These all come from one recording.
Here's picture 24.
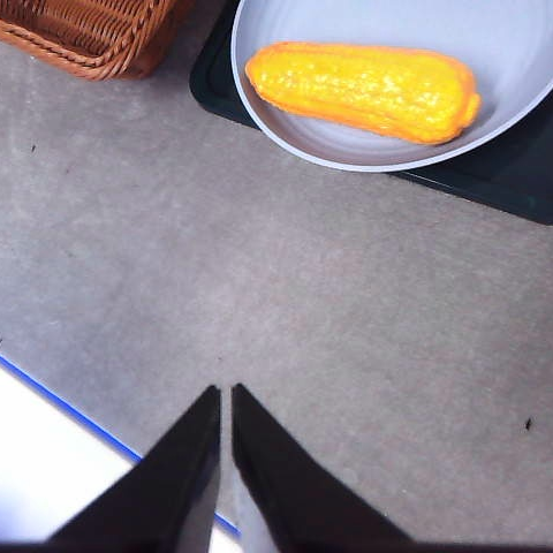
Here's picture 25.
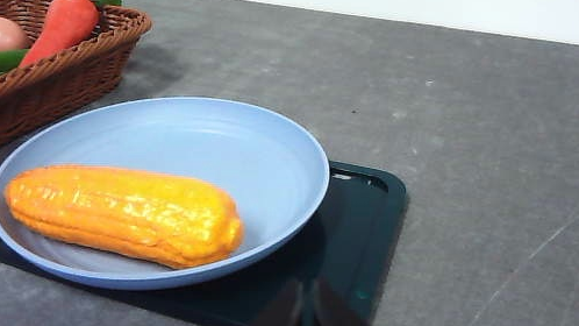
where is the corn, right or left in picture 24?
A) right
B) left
A)
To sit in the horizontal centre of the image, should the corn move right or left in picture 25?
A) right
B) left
A)
